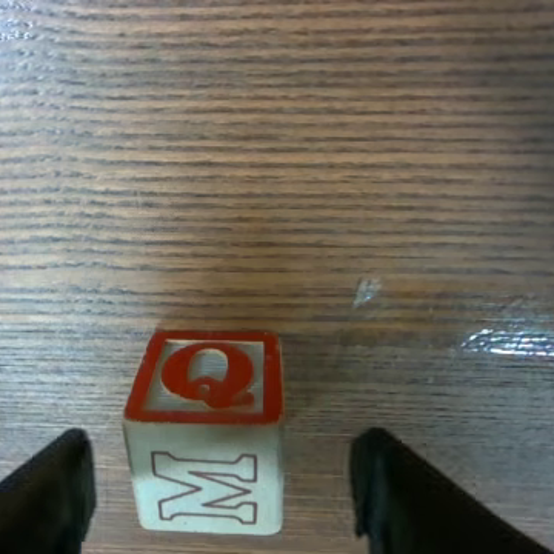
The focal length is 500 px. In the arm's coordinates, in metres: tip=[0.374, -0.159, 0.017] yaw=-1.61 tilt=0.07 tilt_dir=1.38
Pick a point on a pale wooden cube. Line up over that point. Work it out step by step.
Pale wooden cube: at (203, 431)
Going straight down, the gripper lands at: (224, 455)
Offset right in the picture ≈ -0.003 m
Offset up in the picture ≈ 0.009 m
Picture right, in the arm's axes = (cos(yaw), sin(yaw)) = (cos(-1.61), sin(-1.61)) = (-0.039, -0.999)
Picture up, in the arm's axes = (-sin(yaw), cos(yaw)) = (0.999, -0.039)
Move = offset right · picture right + offset up · picture up = -0.003 · (-0.039, -0.999) + 0.009 · (0.999, -0.039) = (0.009, 0.003) m
New position = tip + move = (0.374, -0.159) + (0.009, 0.003) = (0.383, -0.156) m
Distance to move = √(0.009² + 0.003²) = 0.009 m
Lined up before the move (within 0.02 m)? 0.009 < 0.02, so yes
